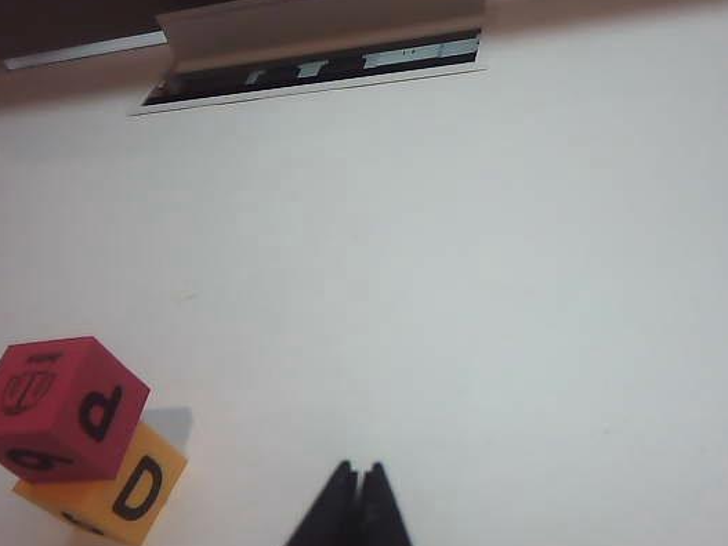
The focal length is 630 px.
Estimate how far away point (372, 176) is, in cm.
50.0
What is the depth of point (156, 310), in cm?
45.7
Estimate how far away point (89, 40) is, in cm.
79.0
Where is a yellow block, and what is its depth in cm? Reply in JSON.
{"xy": [119, 509], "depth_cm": 31.8}
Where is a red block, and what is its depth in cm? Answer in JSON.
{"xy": [58, 408], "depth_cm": 28.0}
